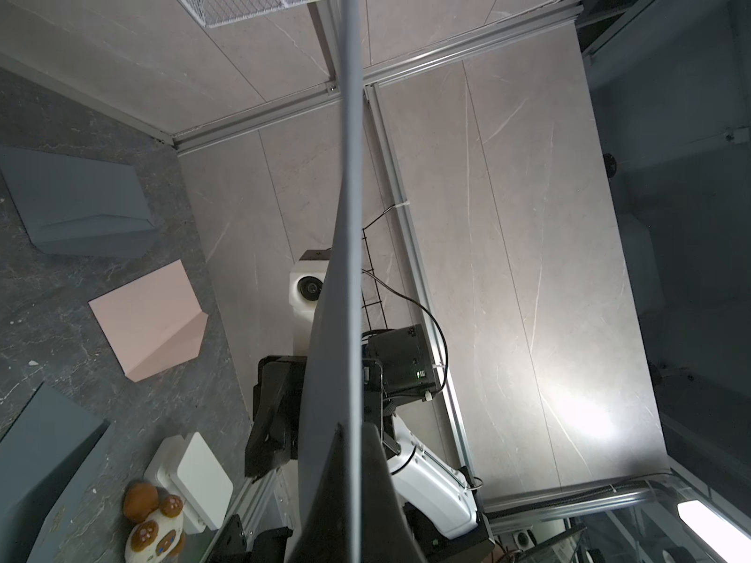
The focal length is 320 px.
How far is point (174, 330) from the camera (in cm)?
57.7
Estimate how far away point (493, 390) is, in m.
0.77
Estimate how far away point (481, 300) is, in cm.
75.4
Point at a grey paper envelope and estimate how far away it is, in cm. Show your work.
Location: (79, 200)
Endpoints: (12, 197), (151, 217)
Span in pixels = √((151 - 12)² + (217 - 197)²) = 140 px
Physical span ≈ 20.4 cm
Distance from the camera = focal length · physical span / span in pixels = 320 · 20.4 / 140 = 46.6 cm
